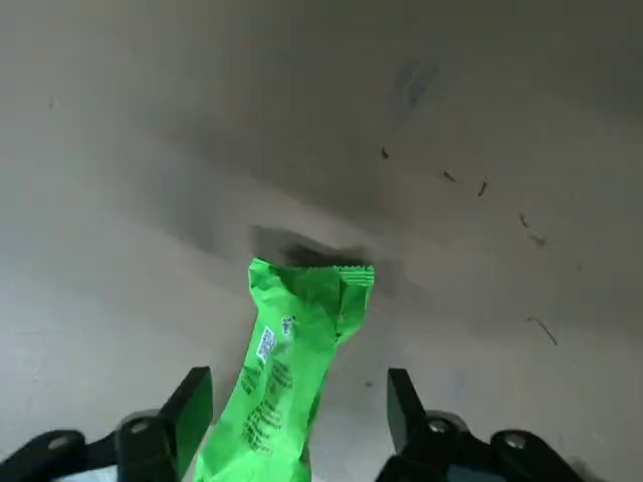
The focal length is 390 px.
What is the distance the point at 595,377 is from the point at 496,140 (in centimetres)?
13.7

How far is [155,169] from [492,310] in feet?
0.639

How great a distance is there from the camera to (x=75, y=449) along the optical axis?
0.097 metres

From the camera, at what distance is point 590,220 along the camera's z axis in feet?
0.679

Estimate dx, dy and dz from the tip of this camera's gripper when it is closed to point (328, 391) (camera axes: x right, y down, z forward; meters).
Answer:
(0.011, 0.024, 0.049)

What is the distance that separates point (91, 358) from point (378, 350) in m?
0.151

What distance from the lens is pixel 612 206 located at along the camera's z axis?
0.207 m

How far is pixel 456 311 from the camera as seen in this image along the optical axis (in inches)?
8.10

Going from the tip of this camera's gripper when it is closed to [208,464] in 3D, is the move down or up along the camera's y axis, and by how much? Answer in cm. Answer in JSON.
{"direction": "down", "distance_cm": 4.3}

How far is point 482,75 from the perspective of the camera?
0.684ft

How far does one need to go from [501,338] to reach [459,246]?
54mm

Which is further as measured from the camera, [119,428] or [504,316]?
[504,316]

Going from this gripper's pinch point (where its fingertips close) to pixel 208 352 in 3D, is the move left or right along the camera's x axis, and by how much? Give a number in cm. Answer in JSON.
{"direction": "left", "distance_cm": 5.2}

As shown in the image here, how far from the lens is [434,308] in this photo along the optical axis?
0.675ft

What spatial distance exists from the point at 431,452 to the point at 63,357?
0.198m

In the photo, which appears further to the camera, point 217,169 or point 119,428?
point 217,169

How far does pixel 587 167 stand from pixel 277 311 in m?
0.181

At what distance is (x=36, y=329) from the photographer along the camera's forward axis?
0.669 ft

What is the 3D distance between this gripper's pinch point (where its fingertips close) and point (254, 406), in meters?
0.030

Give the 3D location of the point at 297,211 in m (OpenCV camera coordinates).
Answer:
(-0.013, -0.017, 0.207)

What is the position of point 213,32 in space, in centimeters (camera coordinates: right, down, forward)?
(-5.9, -11.3, 20.8)

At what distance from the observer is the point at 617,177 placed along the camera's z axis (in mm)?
207

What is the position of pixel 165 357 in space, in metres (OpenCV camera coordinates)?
(-0.083, 0.061, 0.204)

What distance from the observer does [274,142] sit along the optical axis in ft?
0.680
